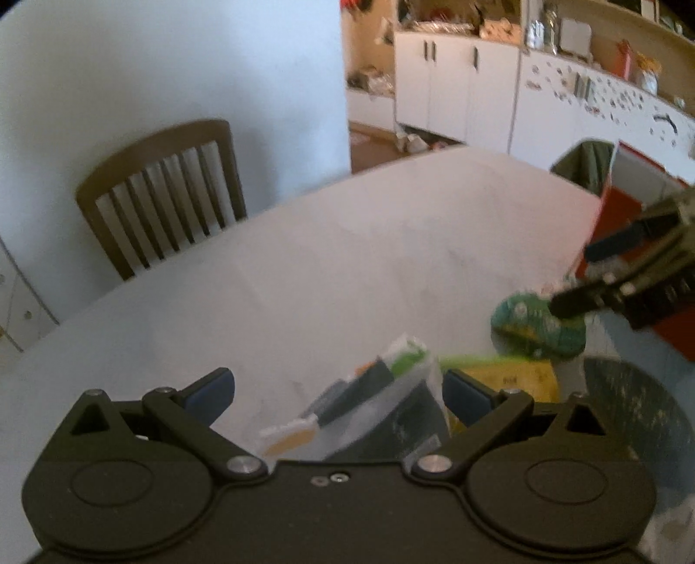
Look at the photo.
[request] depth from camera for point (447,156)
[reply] 47.2 cm, roughly.
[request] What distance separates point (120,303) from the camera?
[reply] 29.8 cm from the camera.
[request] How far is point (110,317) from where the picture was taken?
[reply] Around 28.3 cm.
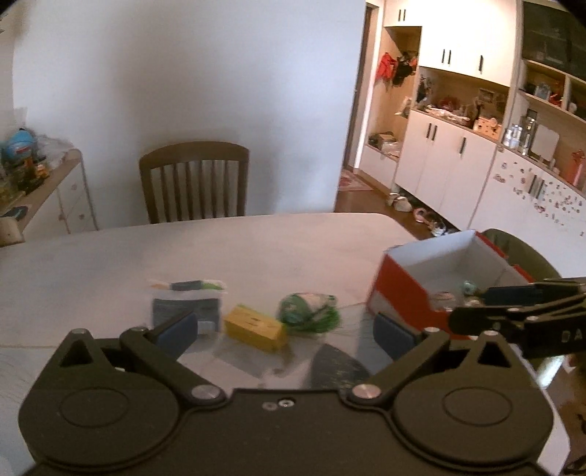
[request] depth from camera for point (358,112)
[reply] 247.4 cm, roughly.
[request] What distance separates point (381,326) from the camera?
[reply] 12.1 cm from the camera.
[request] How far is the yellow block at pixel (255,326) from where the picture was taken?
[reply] Around 33.7 cm.
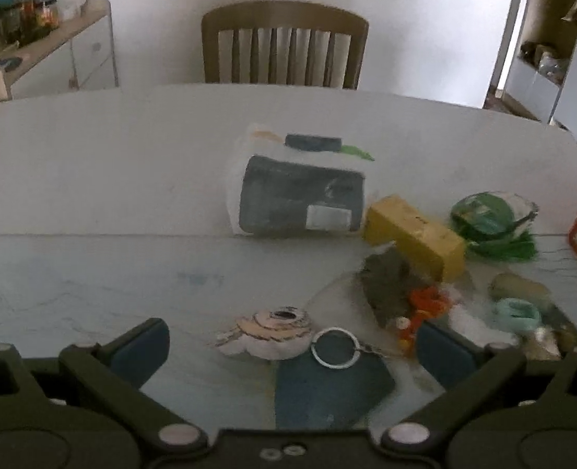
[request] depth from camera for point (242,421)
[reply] 18.5 cm, roughly.
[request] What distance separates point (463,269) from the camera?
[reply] 28.0 cm from the camera.
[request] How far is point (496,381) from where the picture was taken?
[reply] Around 7.1 cm.
